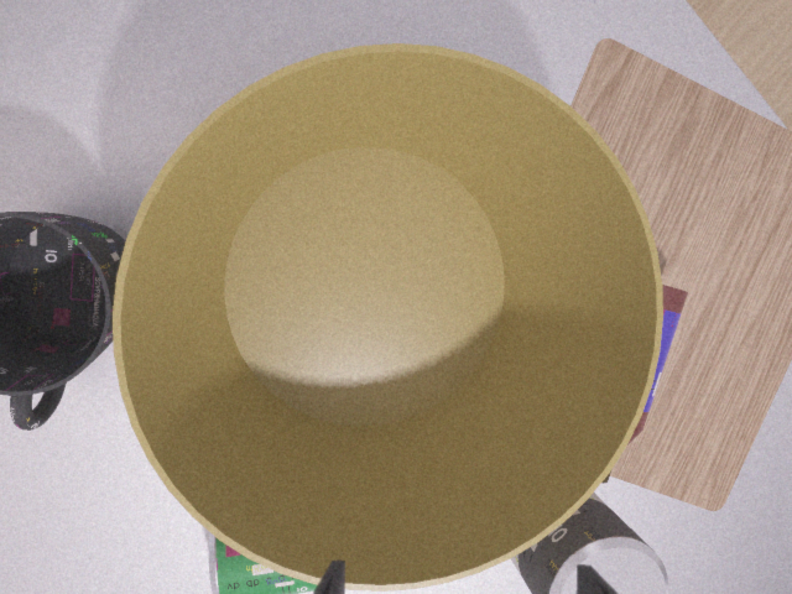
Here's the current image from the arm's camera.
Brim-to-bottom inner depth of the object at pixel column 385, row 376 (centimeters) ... 13.5 centimetres
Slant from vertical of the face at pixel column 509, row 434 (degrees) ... 14°
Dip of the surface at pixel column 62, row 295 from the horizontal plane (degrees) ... 0°
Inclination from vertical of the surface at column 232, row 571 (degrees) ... 75°
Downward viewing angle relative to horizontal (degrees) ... 77°
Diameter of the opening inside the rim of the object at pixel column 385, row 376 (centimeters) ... 24.1 centimetres
